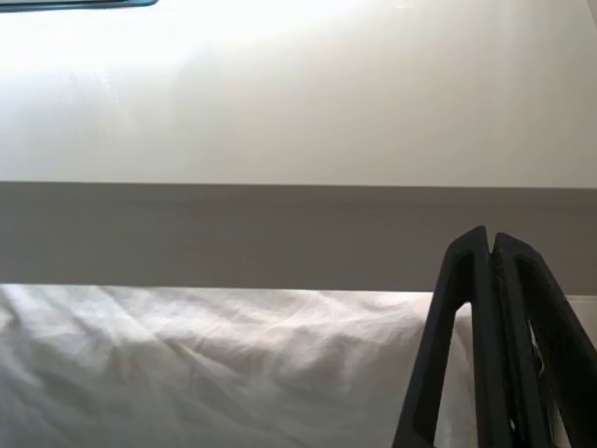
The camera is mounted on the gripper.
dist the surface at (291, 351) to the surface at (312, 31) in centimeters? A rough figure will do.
Approximately 34 cm
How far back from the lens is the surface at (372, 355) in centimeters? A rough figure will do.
Approximately 71 cm
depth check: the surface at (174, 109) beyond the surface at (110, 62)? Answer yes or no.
No
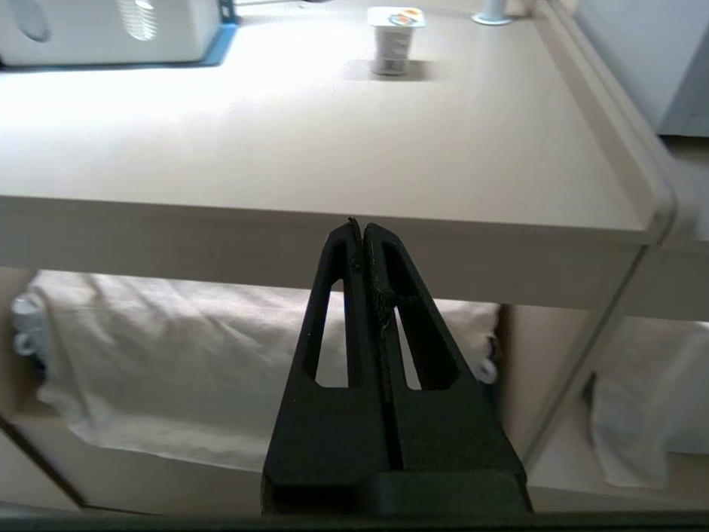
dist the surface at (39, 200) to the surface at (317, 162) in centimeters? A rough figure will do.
Approximately 25 cm
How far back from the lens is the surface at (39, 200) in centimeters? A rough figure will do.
Approximately 42 cm
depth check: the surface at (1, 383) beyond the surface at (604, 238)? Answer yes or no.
Yes
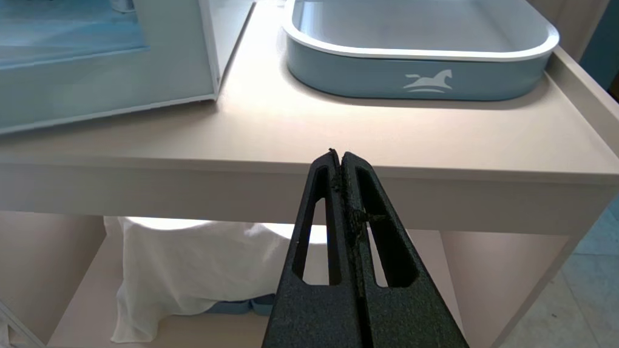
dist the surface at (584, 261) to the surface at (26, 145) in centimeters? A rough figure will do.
Approximately 162 cm
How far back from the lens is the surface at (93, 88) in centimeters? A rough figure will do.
Approximately 41 cm
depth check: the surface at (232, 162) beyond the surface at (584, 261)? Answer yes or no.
No
